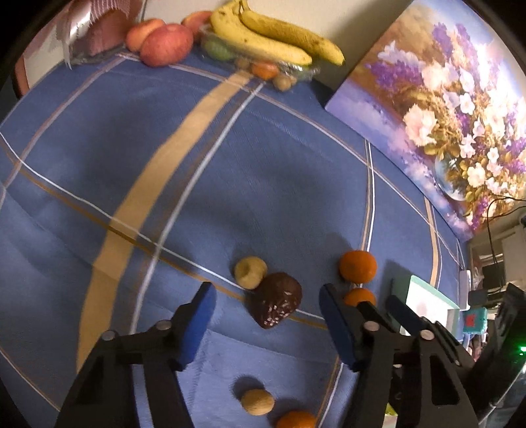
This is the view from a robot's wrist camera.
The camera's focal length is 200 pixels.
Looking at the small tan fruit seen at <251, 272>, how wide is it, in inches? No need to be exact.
1 in
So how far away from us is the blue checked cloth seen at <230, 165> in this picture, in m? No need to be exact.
0.18 m
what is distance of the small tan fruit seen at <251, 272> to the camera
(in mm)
144 mm
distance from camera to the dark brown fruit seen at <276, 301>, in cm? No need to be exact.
14 cm
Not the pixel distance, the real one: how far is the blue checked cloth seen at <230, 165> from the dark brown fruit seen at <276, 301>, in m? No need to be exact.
0.13 m
